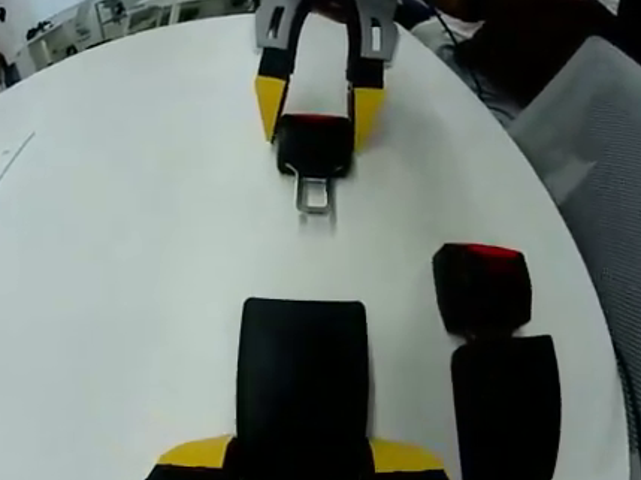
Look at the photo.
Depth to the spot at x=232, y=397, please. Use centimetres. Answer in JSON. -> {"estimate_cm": 12.5}
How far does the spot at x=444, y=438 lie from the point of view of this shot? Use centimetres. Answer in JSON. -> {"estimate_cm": 12.0}
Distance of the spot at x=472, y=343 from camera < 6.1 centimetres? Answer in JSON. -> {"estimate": false}
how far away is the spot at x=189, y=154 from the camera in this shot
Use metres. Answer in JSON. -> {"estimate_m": 0.223}
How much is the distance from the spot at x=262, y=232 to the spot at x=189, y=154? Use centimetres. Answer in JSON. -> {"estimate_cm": 10.0}
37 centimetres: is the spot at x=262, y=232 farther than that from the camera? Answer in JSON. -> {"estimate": false}
